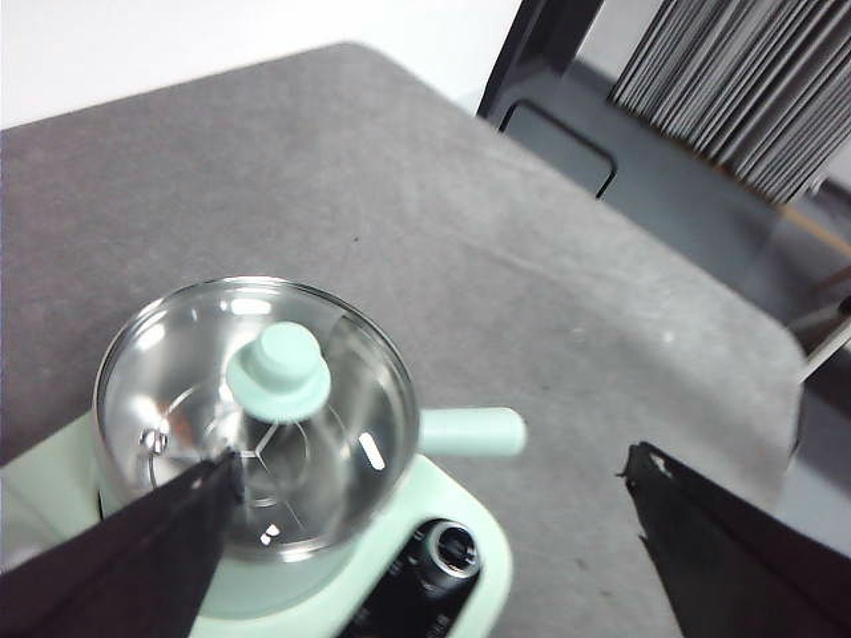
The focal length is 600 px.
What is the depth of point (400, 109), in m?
0.82
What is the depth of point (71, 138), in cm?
56.7
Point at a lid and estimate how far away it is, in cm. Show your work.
Pixel: (263, 368)
Endpoints: (112, 345), (399, 478)
Span in the image = √((399 − 112)² + (478 − 345)²) = 316 px
True span ≈ 15.3 cm
Distance from the camera = focal length × true span ÷ span in the image = 600 × 15.3 ÷ 316 = 29.1 cm
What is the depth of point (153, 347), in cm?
30.2
